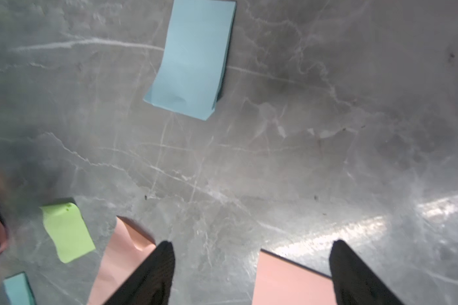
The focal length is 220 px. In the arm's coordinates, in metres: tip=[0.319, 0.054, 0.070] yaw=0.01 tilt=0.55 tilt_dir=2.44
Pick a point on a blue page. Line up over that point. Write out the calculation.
Blue page: pixel (184, 88)
Spot straight below the gripper: (284, 197)
Gap right in the picture ≈ -0.070 m
Gap up in the picture ≈ 0.069 m
Picture right, in the arm's axes = (cos(yaw), sin(yaw)) = (cos(0.01), sin(0.01)) = (1.000, 0.010)
Picture up, in the arm's axes = (-sin(yaw), cos(yaw)) = (-0.010, 1.000)
Move = gap right * picture right + gap up * picture up = -0.070 * (1.000, 0.010) + 0.069 * (-0.010, 1.000) = (-0.071, 0.068) m
New position = tip + move = (0.319, 0.054) + (-0.071, 0.068) = (0.248, 0.122) m
Distance to move = sqrt((-0.071)^2 + 0.068^2) = 0.098 m
Already lined up (within 0.02 m)? 0.098 >= 0.02, so no
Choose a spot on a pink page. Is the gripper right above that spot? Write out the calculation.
Pink page: pixel (293, 293)
Spot straight below the gripper: (284, 197)
Gap right in the picture ≈ 0.008 m
Gap up in the picture ≈ -0.066 m
Picture right, in the arm's axes = (cos(yaw), sin(yaw)) = (cos(0.01), sin(0.01)) = (1.000, 0.010)
Picture up, in the arm's axes = (-sin(yaw), cos(yaw)) = (-0.010, 1.000)
Move = gap right * picture right + gap up * picture up = 0.008 * (1.000, 0.010) + (-0.066) * (-0.010, 1.000) = (0.009, -0.066) m
New position = tip + move = (0.319, 0.054) + (0.009, -0.066) = (0.328, -0.012) m
Distance to move = sqrt(0.009^2 + (-0.066)^2) = 0.067 m
Lined up (within 0.02 m)? 0.067 >= 0.02, so no
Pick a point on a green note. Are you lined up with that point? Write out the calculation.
Green note: pixel (65, 225)
Spot straight below the gripper: (284, 197)
Gap right in the picture ≈ -0.265 m
Gap up in the picture ≈ -0.081 m
Picture right, in the arm's axes = (cos(yaw), sin(yaw)) = (cos(0.01), sin(0.01)) = (1.000, 0.010)
Picture up, in the arm's axes = (-sin(yaw), cos(yaw)) = (-0.010, 1.000)
Move = gap right * picture right + gap up * picture up = -0.265 * (1.000, 0.010) + (-0.081) * (-0.010, 1.000) = (-0.264, -0.084) m
New position = tip + move = (0.319, 0.054) + (-0.264, -0.084) = (0.055, -0.030) m
Distance to move = sqrt((-0.264)^2 + (-0.084)^2) = 0.277 m
Lined up (within 0.02 m)? 0.277 >= 0.02, so no
